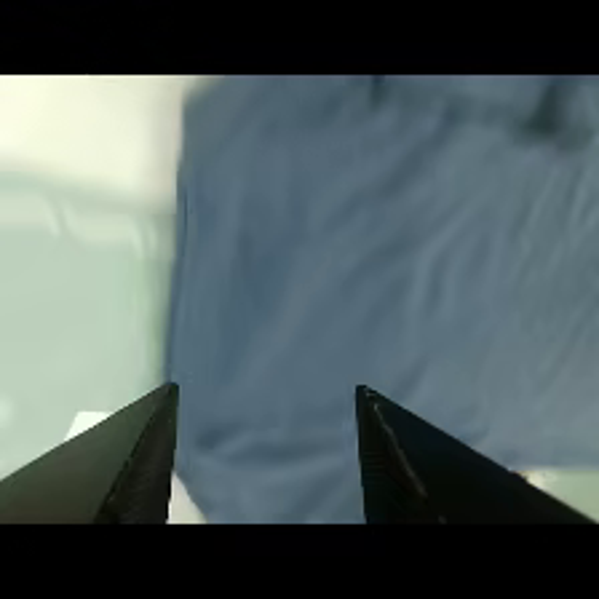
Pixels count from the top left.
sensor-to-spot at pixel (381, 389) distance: 39.1 cm.
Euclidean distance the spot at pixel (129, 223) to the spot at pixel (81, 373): 6.9 cm.
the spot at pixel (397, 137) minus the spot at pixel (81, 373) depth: 4.8 cm.
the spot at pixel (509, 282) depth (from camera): 41.7 cm.
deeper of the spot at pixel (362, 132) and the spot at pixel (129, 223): The spot at pixel (362, 132).
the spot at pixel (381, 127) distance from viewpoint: 32.2 cm.
